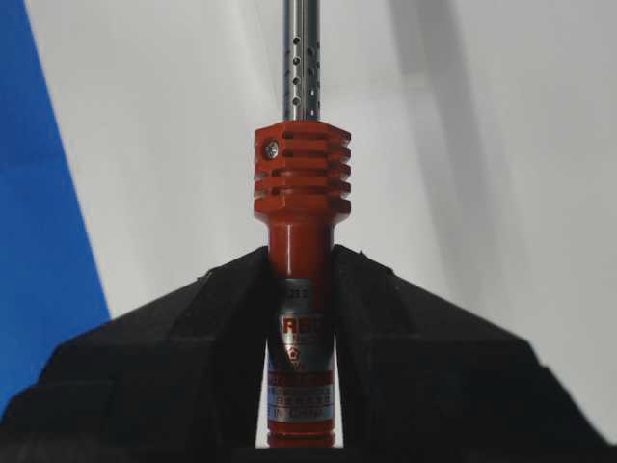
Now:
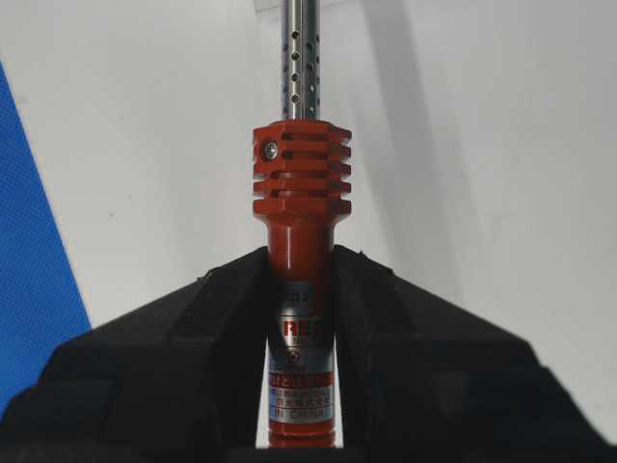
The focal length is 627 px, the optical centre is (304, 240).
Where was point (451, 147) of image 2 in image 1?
[441, 213]
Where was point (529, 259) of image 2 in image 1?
[510, 313]
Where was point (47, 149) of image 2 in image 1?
[94, 207]
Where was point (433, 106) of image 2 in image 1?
[426, 178]
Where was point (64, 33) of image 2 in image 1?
[115, 110]
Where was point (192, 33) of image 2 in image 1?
[223, 113]
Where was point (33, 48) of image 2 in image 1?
[88, 122]
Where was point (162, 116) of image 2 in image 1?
[194, 181]
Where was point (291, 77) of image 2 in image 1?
moved
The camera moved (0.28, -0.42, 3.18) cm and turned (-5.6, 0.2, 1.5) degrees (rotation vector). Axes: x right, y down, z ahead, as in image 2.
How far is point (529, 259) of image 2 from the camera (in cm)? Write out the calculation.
In image 1: (510, 313)
Lens distortion: small
With the camera's turn undone = (510, 313) rotated by (5.6, -0.2, -1.5) degrees = (507, 246)
Disparity in x = 507 - 529 = -22 px
Pixels from centre = 507 - 304 = 203 px
Depth = (focal length * move right - pixels from centre * move ahead) / disparity = (627 * 0.28 - 203 * 3.18) / (-22) = (175.56 - 645.54) / (-22) = -469.98 / (-22) = 21.4 cm
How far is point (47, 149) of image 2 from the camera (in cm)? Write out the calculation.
In image 1: (94, 207)
Lens distortion: small
With the camera's turn undone = (94, 207) rotated by (5.6, -0.2, -1.5) degrees = (88, 151)
Disparity in x = 88 - 47 = 41 px
Pixels from centre = 88 - 304 = -216 px
Depth = (focal length * move right - pixels from centre * move ahead) / disparity = (627 * 0.28 - (-216) * 3.18) / 41 = (175.56 - (-686.88)) / 41 = 862.44 / 41 = 21.0 cm
